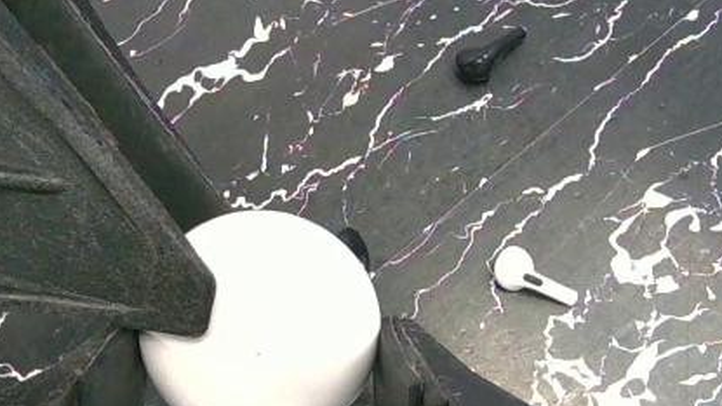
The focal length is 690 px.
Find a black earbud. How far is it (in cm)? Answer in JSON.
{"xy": [491, 54], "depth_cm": 28.3}
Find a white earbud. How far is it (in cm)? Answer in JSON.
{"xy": [533, 277], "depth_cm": 25.4}
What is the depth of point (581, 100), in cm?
28.2
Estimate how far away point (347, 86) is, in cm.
30.5
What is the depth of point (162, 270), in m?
0.121
